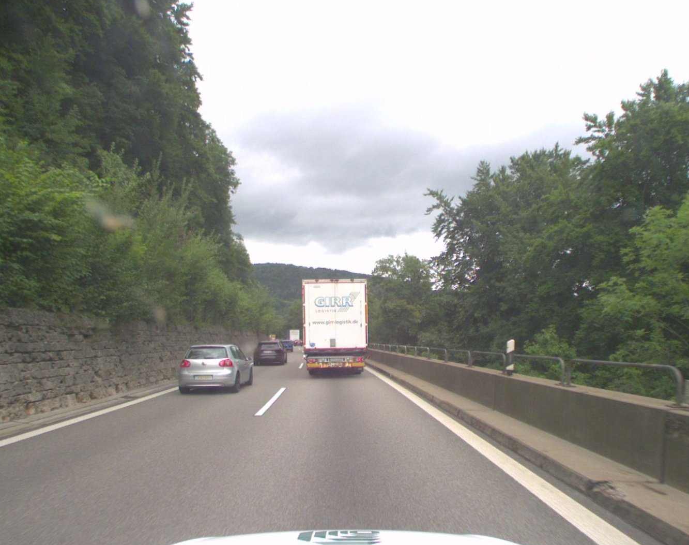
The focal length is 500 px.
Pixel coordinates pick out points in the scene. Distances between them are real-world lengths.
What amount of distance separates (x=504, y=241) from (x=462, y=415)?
882 inches

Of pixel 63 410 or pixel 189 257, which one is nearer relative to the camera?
pixel 63 410

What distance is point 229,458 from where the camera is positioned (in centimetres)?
628

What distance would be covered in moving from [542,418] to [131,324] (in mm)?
13625

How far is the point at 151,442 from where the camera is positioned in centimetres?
732

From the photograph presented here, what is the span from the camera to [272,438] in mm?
7626

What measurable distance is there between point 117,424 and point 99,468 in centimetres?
356

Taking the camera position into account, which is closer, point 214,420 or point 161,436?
point 161,436

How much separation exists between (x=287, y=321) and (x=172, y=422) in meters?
9.86

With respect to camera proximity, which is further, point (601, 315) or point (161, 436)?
point (601, 315)

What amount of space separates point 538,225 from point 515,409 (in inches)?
1014

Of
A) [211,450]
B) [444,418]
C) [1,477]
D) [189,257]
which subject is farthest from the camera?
[189,257]

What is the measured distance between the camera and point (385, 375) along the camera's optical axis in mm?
20937

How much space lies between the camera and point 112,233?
601 inches

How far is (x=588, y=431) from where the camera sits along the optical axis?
6089 millimetres

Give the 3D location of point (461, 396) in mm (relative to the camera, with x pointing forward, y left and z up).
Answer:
(11979, -2816, -2979)

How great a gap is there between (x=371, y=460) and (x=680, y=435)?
10.8ft

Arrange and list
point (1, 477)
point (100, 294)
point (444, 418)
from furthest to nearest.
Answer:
point (100, 294)
point (444, 418)
point (1, 477)

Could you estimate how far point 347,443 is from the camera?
23.2 ft

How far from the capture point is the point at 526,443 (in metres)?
6.34

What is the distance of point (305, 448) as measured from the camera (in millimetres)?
6780

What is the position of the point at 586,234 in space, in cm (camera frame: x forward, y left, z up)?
(2362, -1101, 159)

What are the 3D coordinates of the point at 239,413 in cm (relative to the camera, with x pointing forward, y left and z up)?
(1015, 223, -292)
